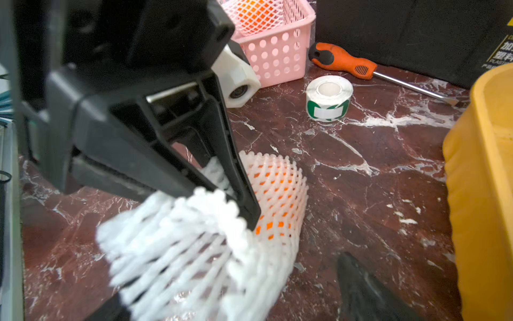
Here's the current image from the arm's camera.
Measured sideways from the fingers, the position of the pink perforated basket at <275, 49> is 29 mm to the right.
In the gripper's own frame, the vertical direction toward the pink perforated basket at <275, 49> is up.
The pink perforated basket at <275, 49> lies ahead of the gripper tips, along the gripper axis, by 214 mm.
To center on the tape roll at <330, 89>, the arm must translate right.
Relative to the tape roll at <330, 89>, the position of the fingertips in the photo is lower.
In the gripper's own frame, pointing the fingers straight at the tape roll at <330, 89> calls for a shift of 97 mm to the right and 58 mm up.
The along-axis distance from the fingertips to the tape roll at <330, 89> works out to 179 mm.
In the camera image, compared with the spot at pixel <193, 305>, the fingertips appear higher.
